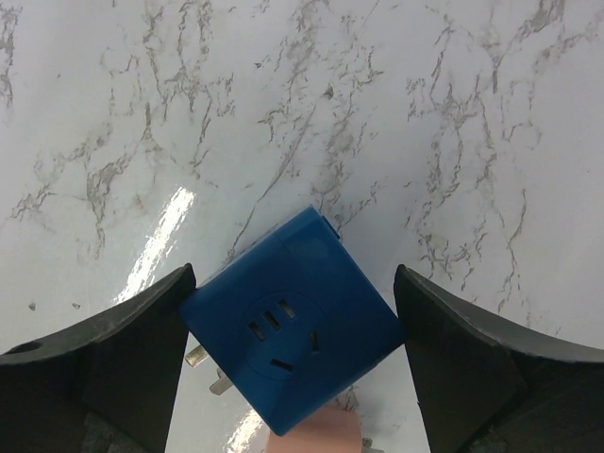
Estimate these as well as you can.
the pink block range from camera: 175 mm
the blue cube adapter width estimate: 59 mm
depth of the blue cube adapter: 129 mm
